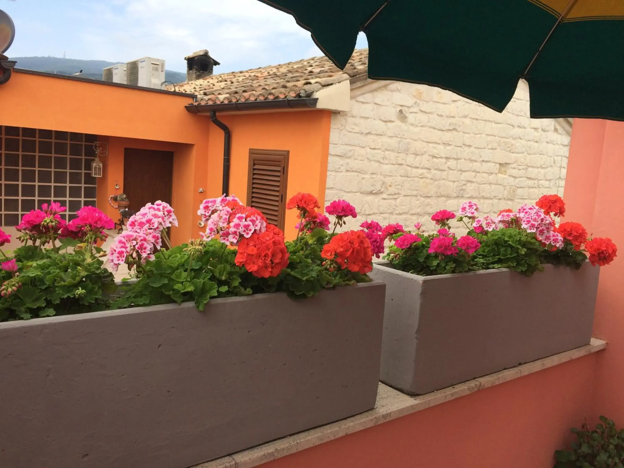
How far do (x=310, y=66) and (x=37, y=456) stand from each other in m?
6.94

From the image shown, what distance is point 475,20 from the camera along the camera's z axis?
1.51 metres

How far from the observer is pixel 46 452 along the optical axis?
1.26 m

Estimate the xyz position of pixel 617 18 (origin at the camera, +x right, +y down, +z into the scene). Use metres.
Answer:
(0.89, -0.63, 1.49)

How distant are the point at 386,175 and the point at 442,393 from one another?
4.15 metres

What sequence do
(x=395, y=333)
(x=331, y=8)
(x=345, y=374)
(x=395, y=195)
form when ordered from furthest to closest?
1. (x=395, y=195)
2. (x=395, y=333)
3. (x=345, y=374)
4. (x=331, y=8)

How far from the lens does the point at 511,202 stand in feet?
24.1

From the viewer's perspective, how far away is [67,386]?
1265mm

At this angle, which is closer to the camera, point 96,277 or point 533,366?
point 96,277

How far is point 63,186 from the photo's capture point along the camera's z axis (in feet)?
28.3

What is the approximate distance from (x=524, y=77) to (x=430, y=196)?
4889 mm

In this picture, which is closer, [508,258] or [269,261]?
[269,261]

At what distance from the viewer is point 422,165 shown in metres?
6.44

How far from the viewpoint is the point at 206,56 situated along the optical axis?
40.2ft

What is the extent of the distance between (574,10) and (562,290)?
5.45 feet

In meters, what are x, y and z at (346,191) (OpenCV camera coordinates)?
(0.40, -0.49, 5.88)

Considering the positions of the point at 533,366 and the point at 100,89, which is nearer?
the point at 533,366

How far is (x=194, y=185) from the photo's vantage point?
28.5 ft

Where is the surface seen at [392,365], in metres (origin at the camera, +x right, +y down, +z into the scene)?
(0.34, 0.57, 2.19)

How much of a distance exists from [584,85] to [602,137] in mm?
1826

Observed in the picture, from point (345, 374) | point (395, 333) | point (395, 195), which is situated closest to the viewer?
point (345, 374)

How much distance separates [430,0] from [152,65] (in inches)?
426

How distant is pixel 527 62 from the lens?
64.9 inches
